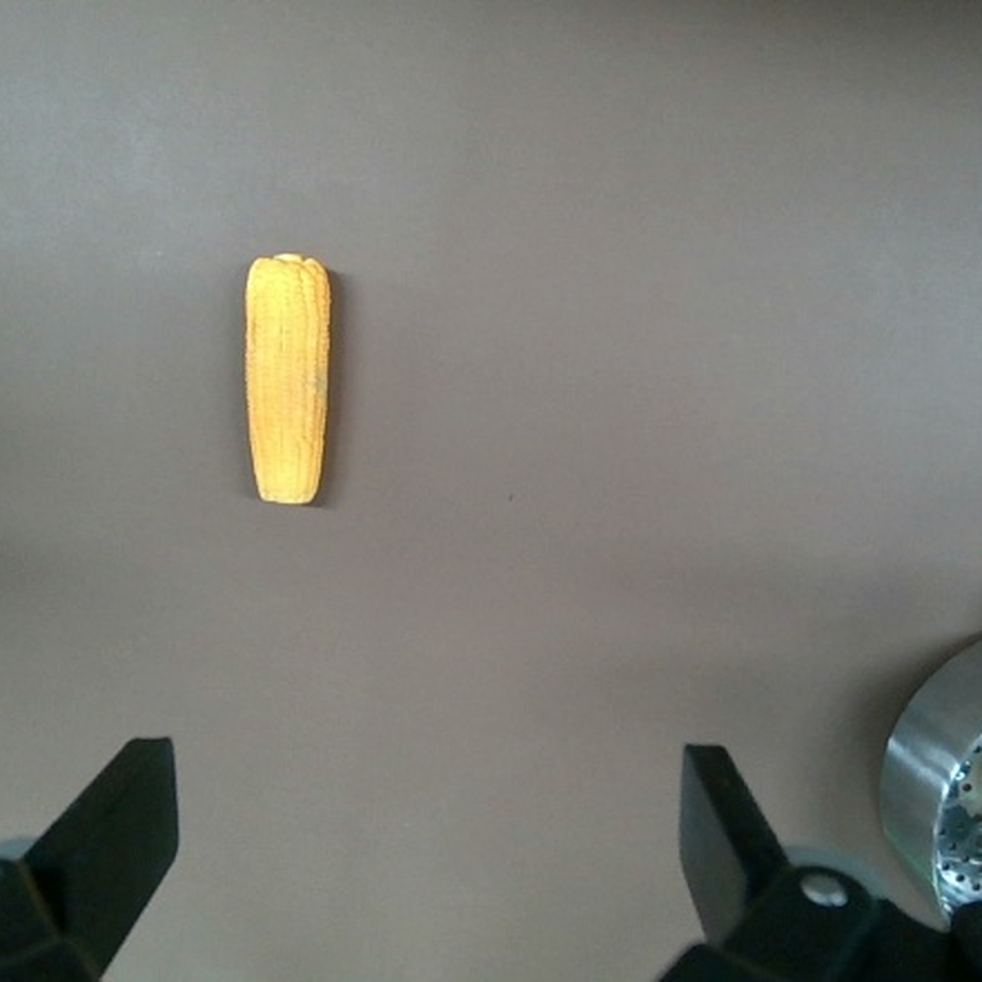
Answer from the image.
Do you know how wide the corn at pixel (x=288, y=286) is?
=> Maybe 4.9 centimeters.
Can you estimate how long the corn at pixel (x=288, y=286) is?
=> My estimate is 15.3 centimeters.
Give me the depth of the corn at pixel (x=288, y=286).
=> It's 51.9 centimeters away.
